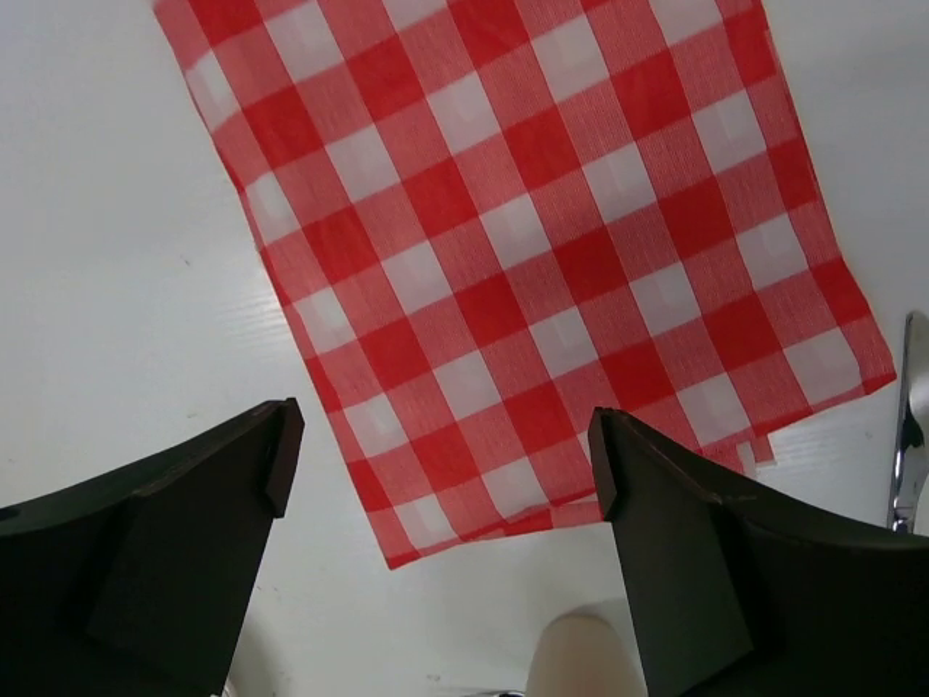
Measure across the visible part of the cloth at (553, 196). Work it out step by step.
Physical size ≈ 28.3 cm
Opposite edges: (279, 297), (791, 109)
Apparent size = √((791 − 279)² + (297 − 109)²) = 545 px
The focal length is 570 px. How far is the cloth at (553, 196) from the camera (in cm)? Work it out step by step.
Distance from the camera = focal length × physical size / apparent size = 570 × 28.3 / 545 = 29.6 cm
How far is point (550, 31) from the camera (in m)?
0.275
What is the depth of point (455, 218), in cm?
30.1
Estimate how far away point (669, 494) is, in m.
0.099
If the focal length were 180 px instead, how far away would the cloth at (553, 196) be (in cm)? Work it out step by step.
Distance from the camera = focal length × physical size / apparent size = 180 × 28.3 / 545 = 9.3 cm
